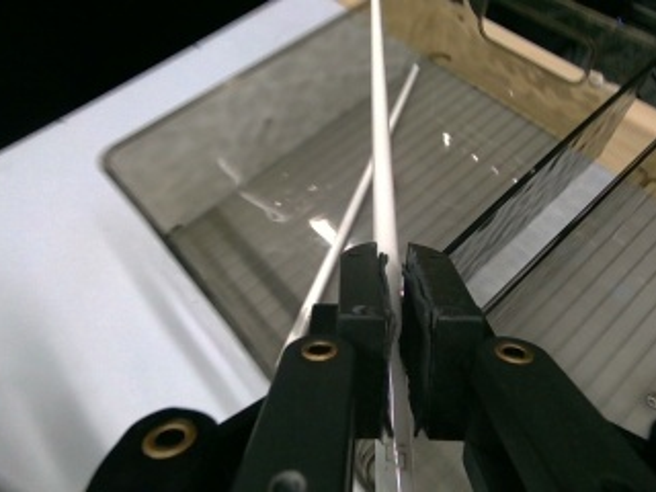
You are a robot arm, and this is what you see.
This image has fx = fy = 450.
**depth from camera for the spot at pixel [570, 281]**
24.4 centimeters

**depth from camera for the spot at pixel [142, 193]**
25.3 centimeters

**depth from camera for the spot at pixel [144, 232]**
29.3 centimeters

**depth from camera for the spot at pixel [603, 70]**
26.0 centimeters

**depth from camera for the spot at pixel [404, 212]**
27.9 centimeters

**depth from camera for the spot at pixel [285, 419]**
5.4 centimeters

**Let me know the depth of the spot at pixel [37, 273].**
28.7 centimeters

